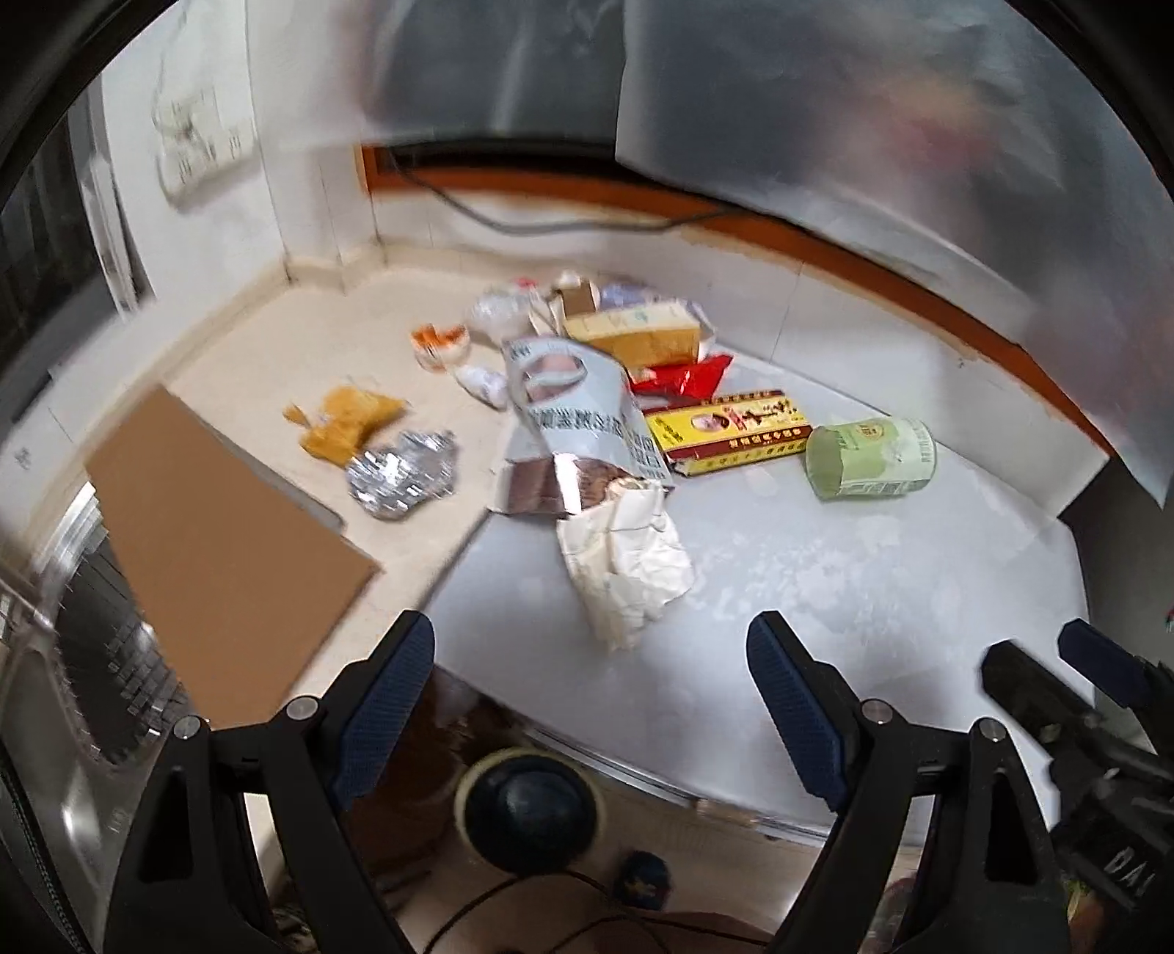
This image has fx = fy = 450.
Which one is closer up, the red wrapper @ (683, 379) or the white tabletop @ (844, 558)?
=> the white tabletop
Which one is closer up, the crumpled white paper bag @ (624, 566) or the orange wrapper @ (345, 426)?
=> the crumpled white paper bag
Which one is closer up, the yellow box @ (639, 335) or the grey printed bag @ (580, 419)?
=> the grey printed bag
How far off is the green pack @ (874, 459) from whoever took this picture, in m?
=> 0.267 m
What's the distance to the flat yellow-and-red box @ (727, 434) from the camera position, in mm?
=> 308 mm
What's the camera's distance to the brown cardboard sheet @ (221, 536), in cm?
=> 25.3 cm
